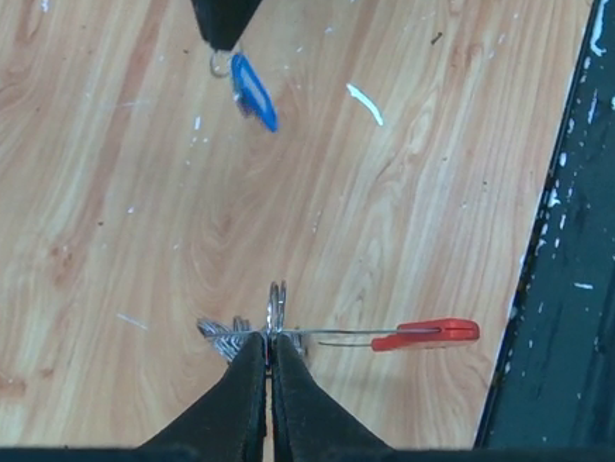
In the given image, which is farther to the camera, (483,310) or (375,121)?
(375,121)

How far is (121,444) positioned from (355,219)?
0.195 metres

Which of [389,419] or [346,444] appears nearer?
[346,444]

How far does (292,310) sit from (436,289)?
0.083 meters

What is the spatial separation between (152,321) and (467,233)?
7.64 inches

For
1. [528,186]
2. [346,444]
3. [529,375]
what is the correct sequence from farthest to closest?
[528,186] → [529,375] → [346,444]

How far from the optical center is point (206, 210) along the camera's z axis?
37.7 cm

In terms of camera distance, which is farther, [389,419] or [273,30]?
[273,30]

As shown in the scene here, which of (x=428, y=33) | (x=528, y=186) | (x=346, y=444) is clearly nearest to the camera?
(x=346, y=444)

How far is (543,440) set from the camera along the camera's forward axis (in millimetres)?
319

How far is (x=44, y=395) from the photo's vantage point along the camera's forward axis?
1.209 ft

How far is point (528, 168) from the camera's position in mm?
351

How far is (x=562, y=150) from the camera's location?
0.351m

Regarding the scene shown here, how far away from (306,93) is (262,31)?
0.053 m

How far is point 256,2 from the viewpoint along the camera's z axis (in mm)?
237

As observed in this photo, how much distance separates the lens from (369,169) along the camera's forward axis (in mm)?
365

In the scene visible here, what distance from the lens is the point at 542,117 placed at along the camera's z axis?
1.166ft

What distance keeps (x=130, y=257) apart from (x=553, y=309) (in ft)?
0.821

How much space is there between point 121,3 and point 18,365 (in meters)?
0.253

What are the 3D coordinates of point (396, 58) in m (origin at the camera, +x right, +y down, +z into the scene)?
(0.053, -0.104, 0.377)

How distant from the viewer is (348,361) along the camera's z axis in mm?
344

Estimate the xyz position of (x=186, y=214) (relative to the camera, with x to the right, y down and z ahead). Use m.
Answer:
(-0.076, -0.010, 0.378)

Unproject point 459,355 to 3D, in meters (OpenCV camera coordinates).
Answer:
(0.083, 0.069, 0.335)
